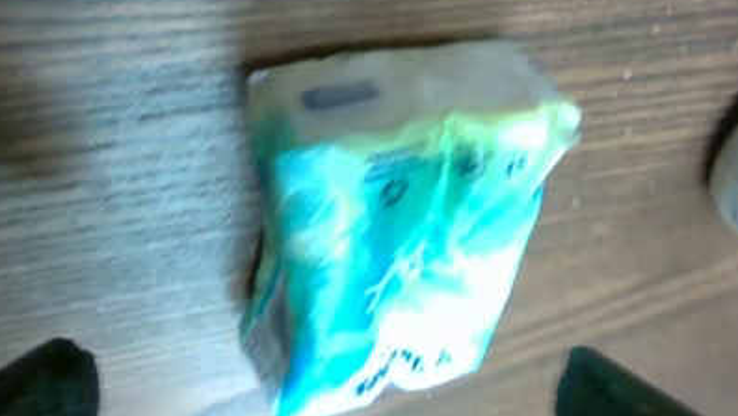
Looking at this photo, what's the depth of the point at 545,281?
0.179 m

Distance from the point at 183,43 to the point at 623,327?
0.181 m

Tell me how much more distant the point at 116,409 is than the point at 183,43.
0.058 m

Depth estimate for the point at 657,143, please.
0.154 m

